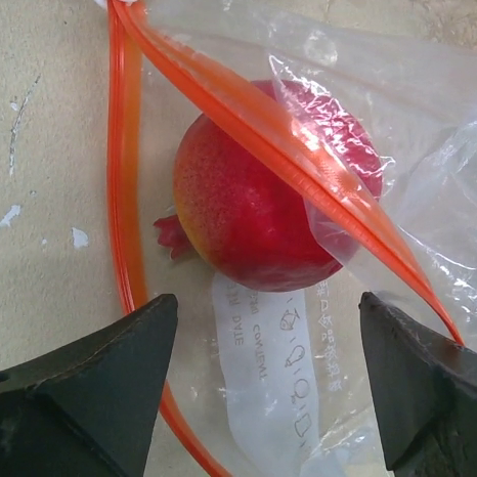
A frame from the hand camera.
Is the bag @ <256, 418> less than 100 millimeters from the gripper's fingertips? Yes.
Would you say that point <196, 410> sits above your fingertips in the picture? No.
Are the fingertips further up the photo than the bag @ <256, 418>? Yes.
